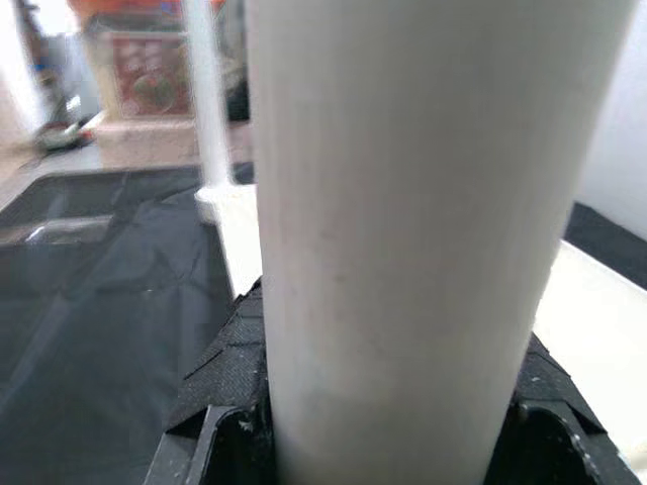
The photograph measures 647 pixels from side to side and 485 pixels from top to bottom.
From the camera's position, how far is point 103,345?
343 mm

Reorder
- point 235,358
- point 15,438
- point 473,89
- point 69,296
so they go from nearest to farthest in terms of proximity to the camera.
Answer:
1. point 473,89
2. point 235,358
3. point 15,438
4. point 69,296

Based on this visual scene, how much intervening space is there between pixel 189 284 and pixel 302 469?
1.251 feet

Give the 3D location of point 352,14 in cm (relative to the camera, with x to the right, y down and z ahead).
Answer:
(0.3, -2.2, 4.0)

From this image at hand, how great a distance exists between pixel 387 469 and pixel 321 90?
51 millimetres

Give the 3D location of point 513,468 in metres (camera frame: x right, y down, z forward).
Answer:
(0.030, 0.036, 0.063)

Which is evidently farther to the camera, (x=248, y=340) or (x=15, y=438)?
(x=15, y=438)

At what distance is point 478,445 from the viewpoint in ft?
0.192

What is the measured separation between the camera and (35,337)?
1.148 feet

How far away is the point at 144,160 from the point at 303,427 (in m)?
0.820

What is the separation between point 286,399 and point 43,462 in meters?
0.282

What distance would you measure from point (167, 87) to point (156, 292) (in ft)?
1.649

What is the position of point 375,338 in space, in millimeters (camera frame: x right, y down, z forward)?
(7, 13, 54)

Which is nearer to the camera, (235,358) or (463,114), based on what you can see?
(463,114)

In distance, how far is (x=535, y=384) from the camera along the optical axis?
64 mm

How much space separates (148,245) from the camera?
0.490 metres

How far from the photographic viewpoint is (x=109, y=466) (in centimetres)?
25.0

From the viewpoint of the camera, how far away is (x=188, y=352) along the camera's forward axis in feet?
1.100

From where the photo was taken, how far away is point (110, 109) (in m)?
0.737

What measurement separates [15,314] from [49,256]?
108mm

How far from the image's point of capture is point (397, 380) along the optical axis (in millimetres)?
55

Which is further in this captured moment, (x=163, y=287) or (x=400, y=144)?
(x=163, y=287)

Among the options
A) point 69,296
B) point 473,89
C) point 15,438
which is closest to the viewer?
point 473,89
